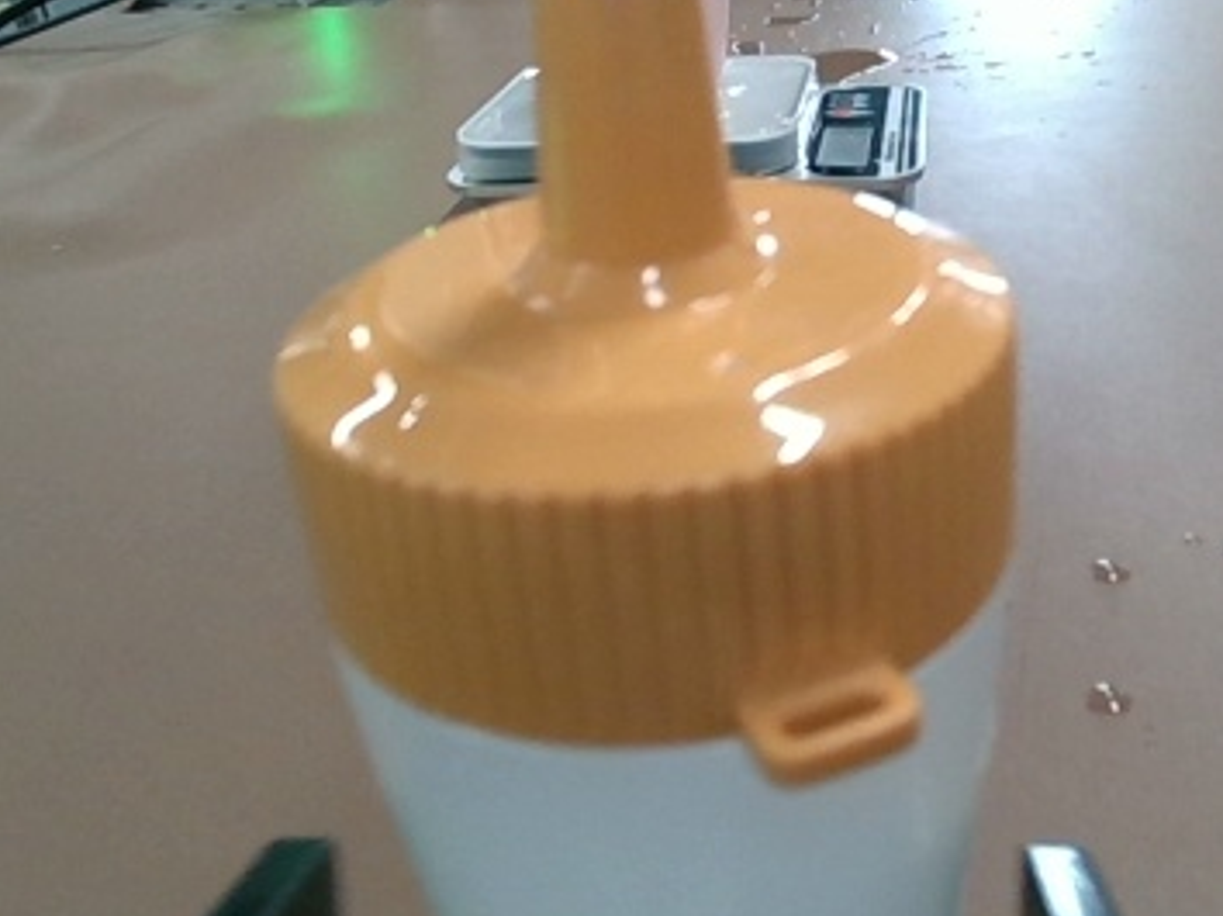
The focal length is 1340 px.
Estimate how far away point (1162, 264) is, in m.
0.498
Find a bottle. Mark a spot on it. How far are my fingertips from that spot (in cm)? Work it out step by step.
Where the fingertips would meet: at (691, 887), depth ≈ 16.4 cm
Bottle: at (651, 444), depth ≈ 7.2 cm
Forward = object depth - fingertip depth = 7.2 - 16.4 = -9.2 cm
Right of the fingertips ≈ 0.4 cm
Down from the fingertips ≈ -5.7 cm
Distance = √(forward² + right² + down²) = √((-9.2)² + 0.4² + (-5.7)²) = 10.8 cm
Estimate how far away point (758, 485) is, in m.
0.072
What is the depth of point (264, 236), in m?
0.572
